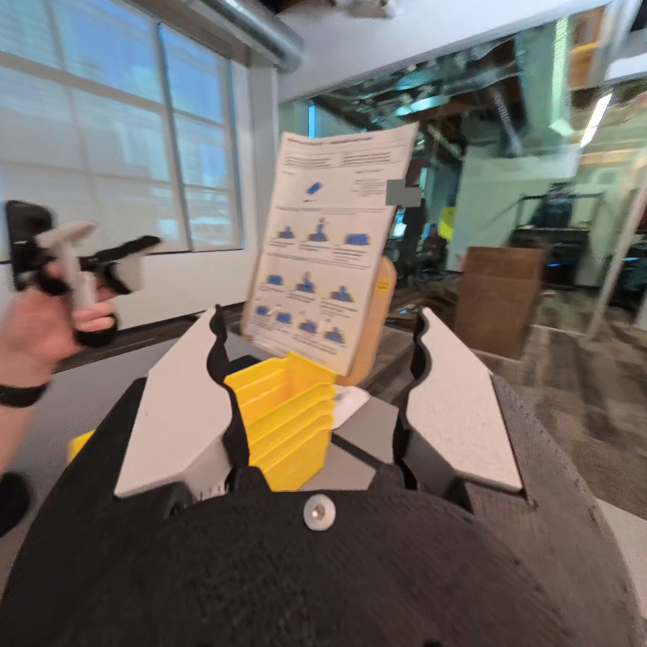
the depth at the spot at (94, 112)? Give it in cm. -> 227.6 centimetres.
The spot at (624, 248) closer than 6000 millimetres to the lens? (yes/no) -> Yes.
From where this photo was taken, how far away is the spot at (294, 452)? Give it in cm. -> 37.0 centimetres.
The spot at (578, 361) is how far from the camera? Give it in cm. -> 242.8 centimetres.
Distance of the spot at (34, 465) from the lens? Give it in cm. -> 44.0 centimetres.
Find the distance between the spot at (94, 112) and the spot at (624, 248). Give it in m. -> 5.006 metres.
